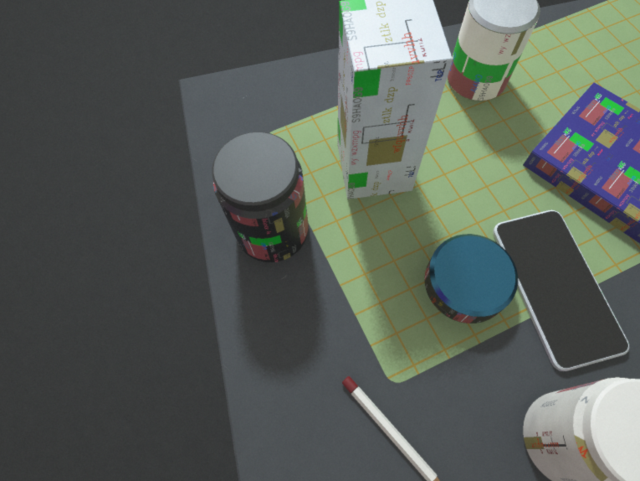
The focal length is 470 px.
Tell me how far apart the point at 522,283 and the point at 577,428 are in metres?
0.169

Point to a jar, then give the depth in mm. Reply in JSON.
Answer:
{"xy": [262, 195], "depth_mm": 381}

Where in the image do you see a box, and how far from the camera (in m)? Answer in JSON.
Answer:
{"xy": [387, 89], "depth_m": 0.367}

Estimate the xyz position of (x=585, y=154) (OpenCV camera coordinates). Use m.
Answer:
(0.289, -0.094, 0.507)

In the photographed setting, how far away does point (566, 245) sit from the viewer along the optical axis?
485mm

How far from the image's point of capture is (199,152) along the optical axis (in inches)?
21.83

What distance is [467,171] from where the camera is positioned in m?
0.534

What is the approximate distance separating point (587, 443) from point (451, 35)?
51.0cm

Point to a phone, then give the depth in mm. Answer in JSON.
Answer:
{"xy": [560, 292], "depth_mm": 465}

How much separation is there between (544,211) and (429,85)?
22.5 cm

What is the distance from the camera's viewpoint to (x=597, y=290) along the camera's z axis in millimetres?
465

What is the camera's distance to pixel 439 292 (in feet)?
1.451

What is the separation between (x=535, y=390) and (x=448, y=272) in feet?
0.443

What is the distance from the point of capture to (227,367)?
45.2 cm

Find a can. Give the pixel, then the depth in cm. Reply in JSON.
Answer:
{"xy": [471, 278], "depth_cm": 44.5}

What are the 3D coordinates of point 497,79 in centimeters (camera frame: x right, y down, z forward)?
(20.5, -18.6, 53.6)

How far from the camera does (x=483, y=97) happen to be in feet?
1.849

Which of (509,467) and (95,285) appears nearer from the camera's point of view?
(509,467)

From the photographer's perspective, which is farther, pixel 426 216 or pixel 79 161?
pixel 79 161

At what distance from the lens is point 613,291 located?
472mm
